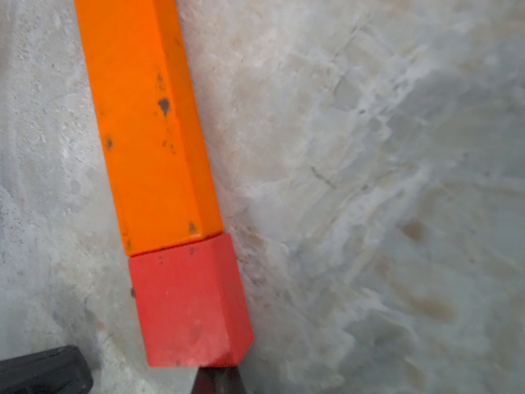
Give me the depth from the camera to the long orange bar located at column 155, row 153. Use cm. 9.1
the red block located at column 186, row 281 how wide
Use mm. 32
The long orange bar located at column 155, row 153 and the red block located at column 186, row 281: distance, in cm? 3.5
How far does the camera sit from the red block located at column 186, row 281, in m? 0.088
